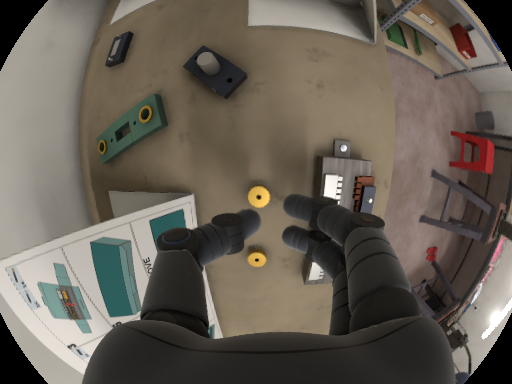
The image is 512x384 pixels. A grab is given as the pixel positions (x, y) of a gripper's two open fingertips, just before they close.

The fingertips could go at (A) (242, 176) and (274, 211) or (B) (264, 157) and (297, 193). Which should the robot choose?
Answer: A

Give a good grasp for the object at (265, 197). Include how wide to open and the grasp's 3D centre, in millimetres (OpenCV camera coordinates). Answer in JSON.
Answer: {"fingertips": [[240, 190], [278, 197]], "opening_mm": 50, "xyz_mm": [5, 3, 217]}

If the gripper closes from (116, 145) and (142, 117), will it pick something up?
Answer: No

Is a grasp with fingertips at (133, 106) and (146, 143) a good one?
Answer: Yes

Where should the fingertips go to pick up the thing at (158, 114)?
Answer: [[125, 108], [134, 155]]

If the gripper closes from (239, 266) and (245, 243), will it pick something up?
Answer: No

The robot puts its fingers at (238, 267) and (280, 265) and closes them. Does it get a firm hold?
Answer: No

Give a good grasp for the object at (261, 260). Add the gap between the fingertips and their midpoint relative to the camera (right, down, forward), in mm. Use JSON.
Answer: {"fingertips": [[240, 253], [273, 256]], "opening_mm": 49, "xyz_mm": [2, 94, 242]}

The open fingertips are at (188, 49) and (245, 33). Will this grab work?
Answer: No

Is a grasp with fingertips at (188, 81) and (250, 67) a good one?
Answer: Yes

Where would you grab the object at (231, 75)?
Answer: [[196, 87], [229, 52]]

